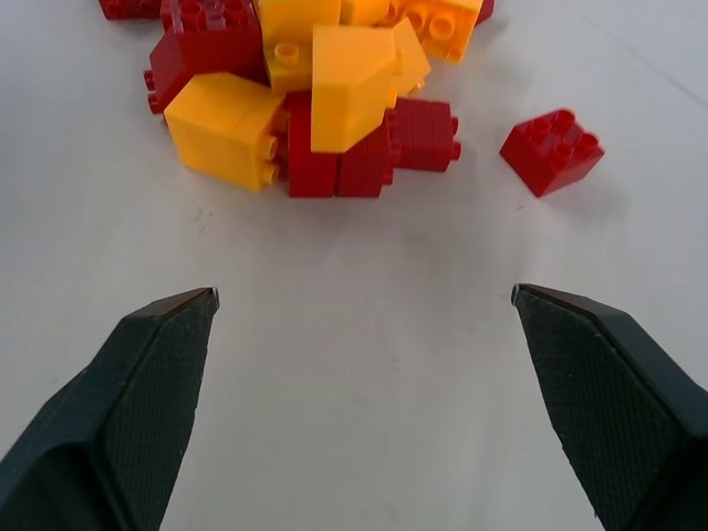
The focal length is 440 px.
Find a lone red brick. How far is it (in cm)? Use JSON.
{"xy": [552, 151], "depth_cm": 18.7}
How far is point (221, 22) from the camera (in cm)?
16.0
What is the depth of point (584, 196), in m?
0.201
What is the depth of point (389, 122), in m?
0.174
